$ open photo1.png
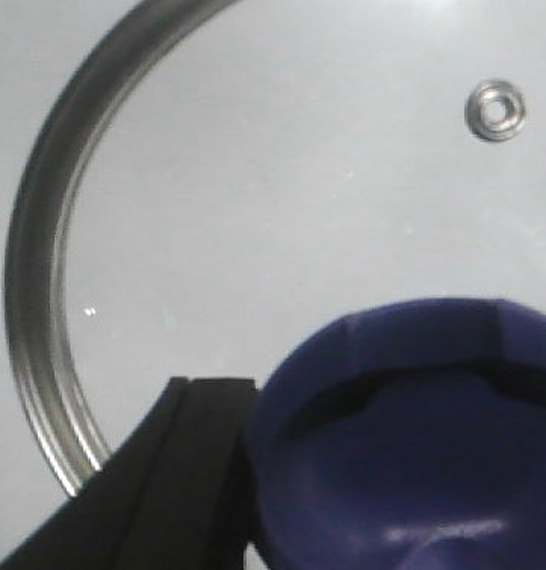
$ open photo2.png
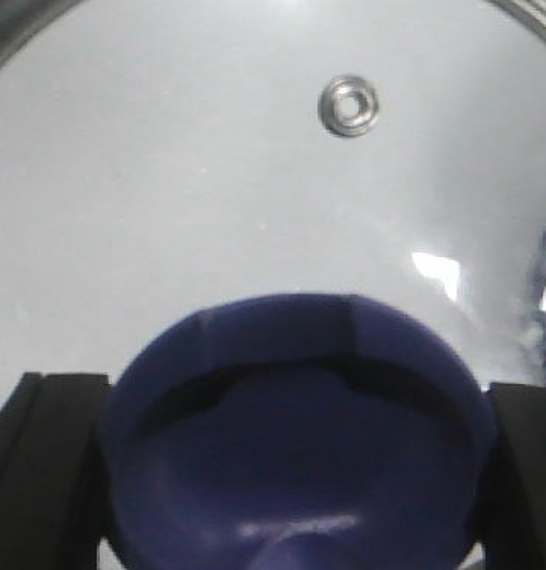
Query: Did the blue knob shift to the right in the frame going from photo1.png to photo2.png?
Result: no
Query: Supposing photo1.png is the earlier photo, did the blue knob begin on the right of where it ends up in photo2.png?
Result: yes
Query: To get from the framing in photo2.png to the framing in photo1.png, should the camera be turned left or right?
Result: left
